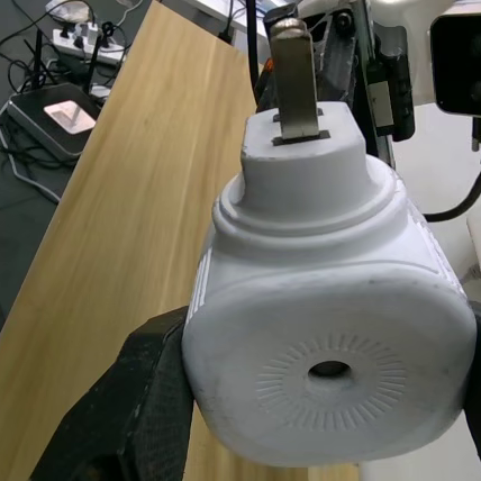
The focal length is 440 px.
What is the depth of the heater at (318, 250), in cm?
8.0
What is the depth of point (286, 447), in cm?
9.5
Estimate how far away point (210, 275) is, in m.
0.078
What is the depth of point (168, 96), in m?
0.498
